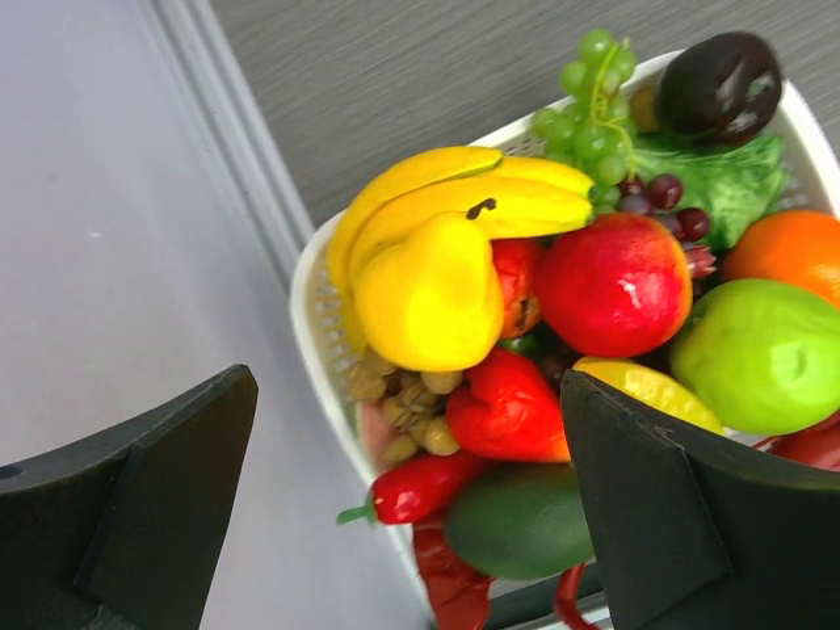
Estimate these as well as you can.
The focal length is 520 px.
Does the end effector have to travel left to line up with the dark round fruit? -> No
Along the approach direction, how far is the yellow pear past the fingertips? In m, please. Digits only. -> 0.071
Lateral offset direction of the green apple @ 761,355 relative to the TCP: left or right? -> right
Is the red chili positioned less than 0.07 meters from the arm's fingertips? -> No
What forward distance along the tool axis separates the fingertips from the dark round fruit? In m, please. Digits only. -> 0.185
Work out how far the gripper fingertips are from the red apple @ 614,282. In m, please. Digits only. -> 0.134
